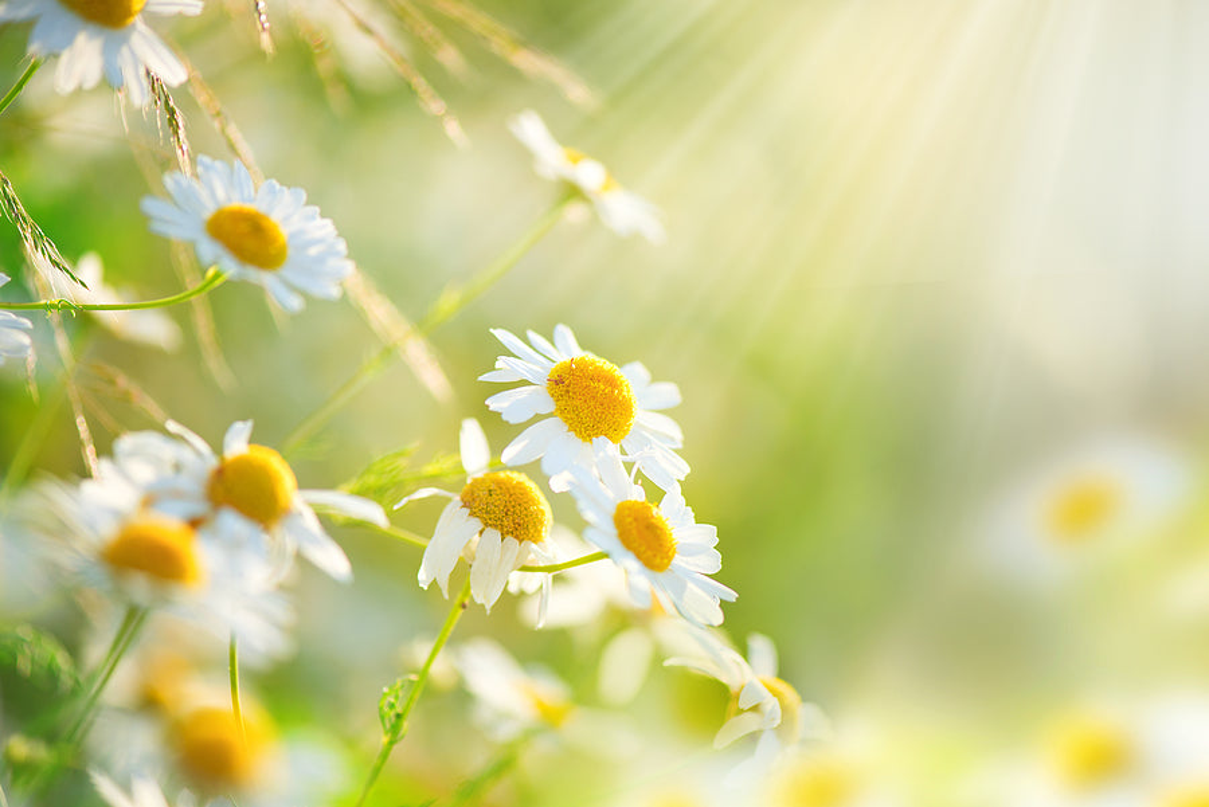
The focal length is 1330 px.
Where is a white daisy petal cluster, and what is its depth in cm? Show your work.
Pixel: (157, 556)
Opposite edges: (31, 492), (289, 623)
Apparent span = sqrt((289 - 31)^2 + (623 - 492)^2) = 289 px
Real span: about 2.8 cm
Depth = focal length * real span / apparent span = 1330 * 2.8 / 289 = 12.9 cm
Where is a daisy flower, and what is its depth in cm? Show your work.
Pixel: (246, 493)
Opposite edges: (120, 442), (383, 525)
Apparent span = sqrt((383 - 120)^2 + (525 - 442)^2) = 276 px
Real span: about 2.6 cm
Depth = focal length * real span / apparent span = 1330 * 2.6 / 276 = 12.5 cm
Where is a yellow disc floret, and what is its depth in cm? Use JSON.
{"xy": [156, 549], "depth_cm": 13.2}
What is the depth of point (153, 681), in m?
0.183
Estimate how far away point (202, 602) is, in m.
0.131
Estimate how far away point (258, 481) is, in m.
0.128
